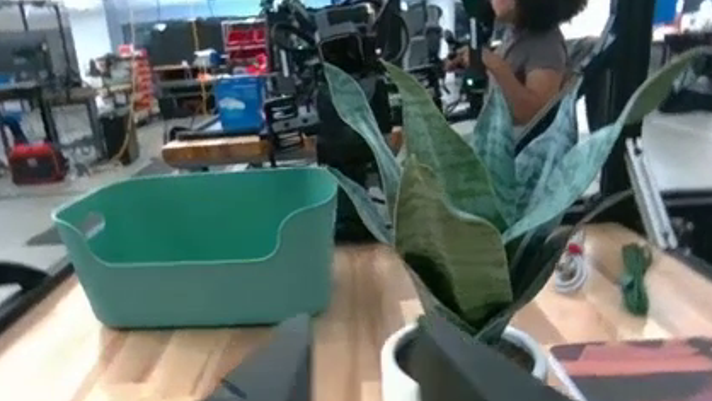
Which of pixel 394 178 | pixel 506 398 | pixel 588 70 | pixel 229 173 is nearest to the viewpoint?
pixel 506 398

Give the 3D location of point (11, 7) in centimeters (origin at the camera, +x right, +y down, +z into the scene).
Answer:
(-311.9, -173.9, 493.8)

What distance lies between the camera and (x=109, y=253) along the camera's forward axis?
23.90 inches

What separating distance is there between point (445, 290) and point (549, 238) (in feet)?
0.19

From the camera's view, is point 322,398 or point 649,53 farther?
point 649,53

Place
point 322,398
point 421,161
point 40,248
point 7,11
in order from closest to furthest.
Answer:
point 421,161 → point 322,398 → point 40,248 → point 7,11

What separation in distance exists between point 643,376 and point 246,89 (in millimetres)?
1880

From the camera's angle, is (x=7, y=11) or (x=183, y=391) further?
(x=7, y=11)

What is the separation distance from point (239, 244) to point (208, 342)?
0.611ft

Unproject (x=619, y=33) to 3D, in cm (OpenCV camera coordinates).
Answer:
(32.1, -20.3, 70.7)

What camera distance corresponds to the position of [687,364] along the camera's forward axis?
0.43m

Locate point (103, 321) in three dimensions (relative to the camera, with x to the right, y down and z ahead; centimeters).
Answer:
(-25.6, 12.2, 53.6)

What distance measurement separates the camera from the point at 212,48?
17.080 feet

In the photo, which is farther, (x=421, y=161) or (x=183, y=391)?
(x=183, y=391)

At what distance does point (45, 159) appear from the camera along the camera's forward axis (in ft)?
16.79

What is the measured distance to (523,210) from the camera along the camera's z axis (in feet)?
1.02

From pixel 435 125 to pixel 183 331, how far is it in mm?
375

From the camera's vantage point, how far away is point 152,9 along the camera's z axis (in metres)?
5.09

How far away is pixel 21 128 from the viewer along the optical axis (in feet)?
16.85

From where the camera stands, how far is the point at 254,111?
2087 mm

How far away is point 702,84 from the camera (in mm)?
946

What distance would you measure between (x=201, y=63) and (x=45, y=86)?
1488 mm

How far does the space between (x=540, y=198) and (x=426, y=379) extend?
0.22 meters
